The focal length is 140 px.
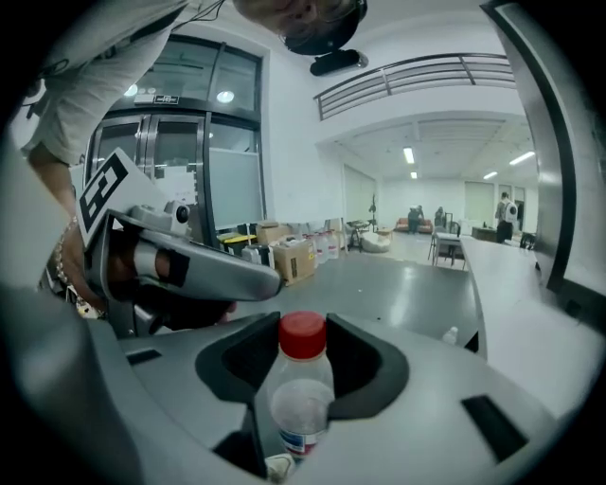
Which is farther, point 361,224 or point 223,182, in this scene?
point 361,224

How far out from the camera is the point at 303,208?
9.068ft

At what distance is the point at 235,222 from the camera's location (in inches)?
83.94

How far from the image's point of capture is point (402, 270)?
186.4cm

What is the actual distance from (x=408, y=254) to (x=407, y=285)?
88.84 inches

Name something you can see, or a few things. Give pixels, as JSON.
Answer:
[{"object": "red-capped bottle", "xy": [304, 338]}]

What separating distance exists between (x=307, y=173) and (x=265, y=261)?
209.2 centimetres

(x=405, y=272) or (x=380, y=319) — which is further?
(x=405, y=272)

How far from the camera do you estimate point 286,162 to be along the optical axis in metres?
2.307

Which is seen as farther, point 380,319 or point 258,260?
point 258,260

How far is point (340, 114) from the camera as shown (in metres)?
2.176

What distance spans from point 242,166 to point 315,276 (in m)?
2.097

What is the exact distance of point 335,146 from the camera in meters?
3.269

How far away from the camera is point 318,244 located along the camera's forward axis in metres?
2.343

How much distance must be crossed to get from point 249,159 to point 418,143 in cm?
365.3

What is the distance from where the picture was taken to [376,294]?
1390mm

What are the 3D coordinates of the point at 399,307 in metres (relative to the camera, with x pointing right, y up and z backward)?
(0.868, -0.605, -1.121)

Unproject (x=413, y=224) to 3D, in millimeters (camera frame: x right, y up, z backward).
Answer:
(4832, 847, -5494)
